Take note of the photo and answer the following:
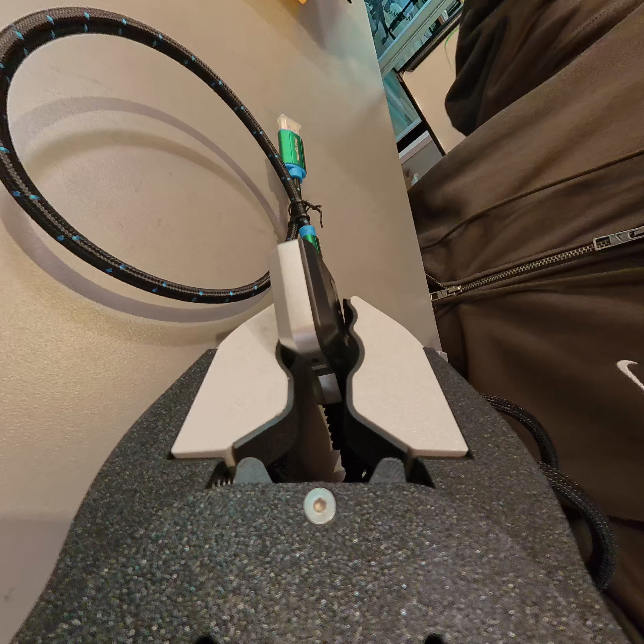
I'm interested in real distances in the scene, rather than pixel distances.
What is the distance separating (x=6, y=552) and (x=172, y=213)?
0.136m

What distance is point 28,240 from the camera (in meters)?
0.098

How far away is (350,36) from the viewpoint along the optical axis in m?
0.381

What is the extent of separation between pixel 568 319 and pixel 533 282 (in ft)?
0.137

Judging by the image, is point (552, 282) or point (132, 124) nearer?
point (132, 124)

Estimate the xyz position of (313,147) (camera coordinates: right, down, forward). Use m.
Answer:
(-0.008, -0.155, 0.240)

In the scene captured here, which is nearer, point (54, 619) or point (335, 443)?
point (54, 619)

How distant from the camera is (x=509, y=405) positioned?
0.140 meters

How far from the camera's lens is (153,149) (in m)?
0.140

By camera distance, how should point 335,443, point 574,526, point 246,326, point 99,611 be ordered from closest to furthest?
point 99,611
point 246,326
point 335,443
point 574,526

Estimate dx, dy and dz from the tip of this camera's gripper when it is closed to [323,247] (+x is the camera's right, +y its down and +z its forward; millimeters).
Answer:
(2, -49, 67)

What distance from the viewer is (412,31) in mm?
2337

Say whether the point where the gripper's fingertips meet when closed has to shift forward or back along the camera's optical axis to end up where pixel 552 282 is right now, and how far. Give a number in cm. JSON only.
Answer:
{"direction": "forward", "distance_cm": 8.0}

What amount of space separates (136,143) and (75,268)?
0.075m

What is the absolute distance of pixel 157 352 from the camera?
0.379 feet

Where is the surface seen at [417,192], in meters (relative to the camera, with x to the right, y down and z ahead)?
(0.128, -0.173, 0.361)

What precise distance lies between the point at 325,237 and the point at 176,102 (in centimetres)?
12.2

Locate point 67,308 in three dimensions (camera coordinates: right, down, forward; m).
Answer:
(-0.094, -0.005, 0.100)

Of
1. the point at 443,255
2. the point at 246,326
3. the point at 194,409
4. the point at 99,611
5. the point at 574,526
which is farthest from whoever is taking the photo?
the point at 443,255

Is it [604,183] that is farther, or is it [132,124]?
[604,183]

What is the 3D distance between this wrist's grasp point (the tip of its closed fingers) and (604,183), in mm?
256

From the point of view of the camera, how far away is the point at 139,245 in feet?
0.403

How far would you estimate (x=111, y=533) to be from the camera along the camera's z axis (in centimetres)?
4.9

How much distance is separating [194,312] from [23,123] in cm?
9.6

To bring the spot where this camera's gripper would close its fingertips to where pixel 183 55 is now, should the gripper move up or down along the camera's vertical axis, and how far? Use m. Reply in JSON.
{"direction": "up", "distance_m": 0.116}

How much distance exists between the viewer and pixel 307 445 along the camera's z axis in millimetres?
152

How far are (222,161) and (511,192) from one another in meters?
0.267
